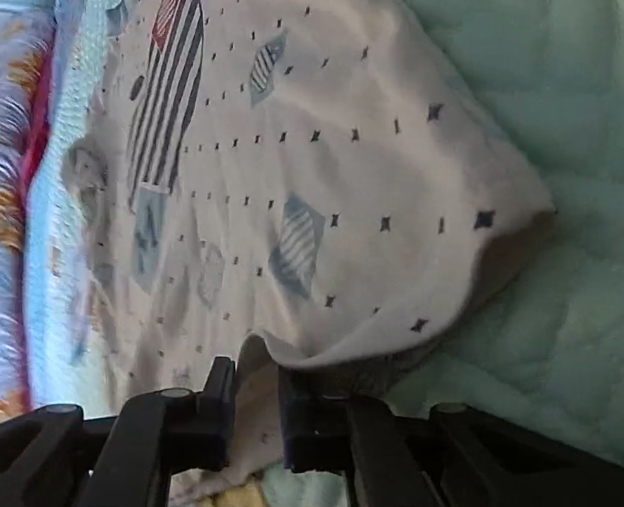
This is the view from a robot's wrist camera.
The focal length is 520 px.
**Question:** Can you tell how far the surface at (x=91, y=77) is from the camera in cm? No need to be exact. Tell me briefly.
**Answer:** 63 cm, roughly.

**Question:** Can you tell how far the surface at (x=141, y=441) is from the camera in cm? No need to be exact. Tell me briefly.
**Answer:** 8 cm, roughly.

**Question:** Can you tell how far the surface at (x=530, y=177) is from the camera in cm? No need to be exact. Tell me briefly.
**Answer:** 9 cm, roughly.

**Question:** Can you tell how far the surface at (x=588, y=53) is from the camera in cm? No need to be exact. Tell me briefly.
**Answer:** 9 cm, roughly.

